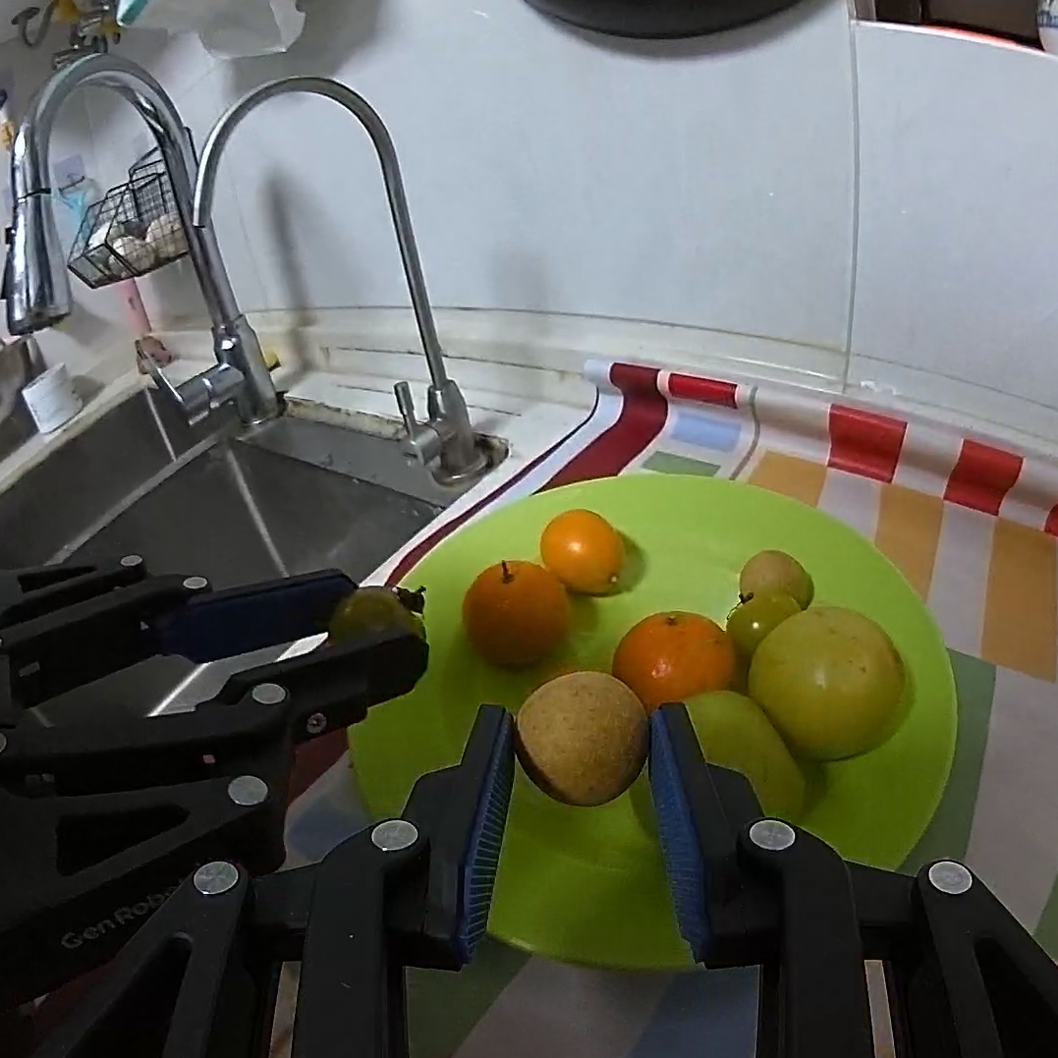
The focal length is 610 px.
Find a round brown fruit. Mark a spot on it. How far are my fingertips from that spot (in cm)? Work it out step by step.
Where the fingertips would meet: at (585, 725), depth ~ 12.9 cm
Round brown fruit: at (582, 735), depth ~ 10.8 cm
Ahead = object depth - fingertip depth = 10.8 - 12.9 = -2.1 cm
Right of the fingertips ~ -0.1 cm
Down from the fingertips ~ -0.4 cm
Distance = sqrt(ahead**2 + right**2 + down**2) = sqrt((-2.1)**2 + (-0.1)**2 + (-0.4)**2) = 2.1 cm
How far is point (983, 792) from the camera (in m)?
0.166
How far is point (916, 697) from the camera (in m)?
0.183
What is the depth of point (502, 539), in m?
0.270
